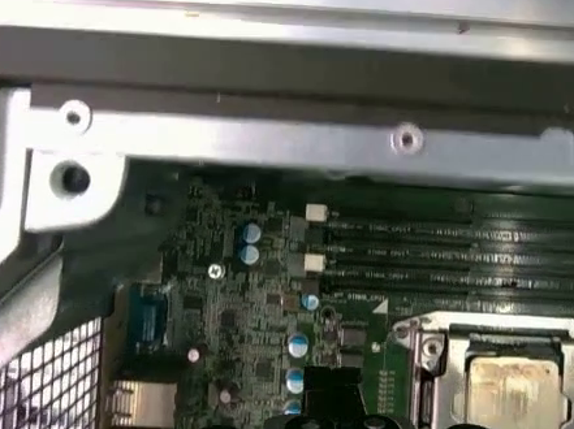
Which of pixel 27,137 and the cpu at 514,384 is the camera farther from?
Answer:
the cpu at 514,384
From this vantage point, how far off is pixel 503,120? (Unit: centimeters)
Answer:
7.7 centimeters
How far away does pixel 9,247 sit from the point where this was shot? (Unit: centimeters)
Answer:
8.0 centimeters
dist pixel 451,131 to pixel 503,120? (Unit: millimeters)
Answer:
8 millimeters
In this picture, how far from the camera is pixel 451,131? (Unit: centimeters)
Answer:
7.7 centimeters
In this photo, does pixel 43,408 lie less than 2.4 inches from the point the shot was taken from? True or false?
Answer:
false
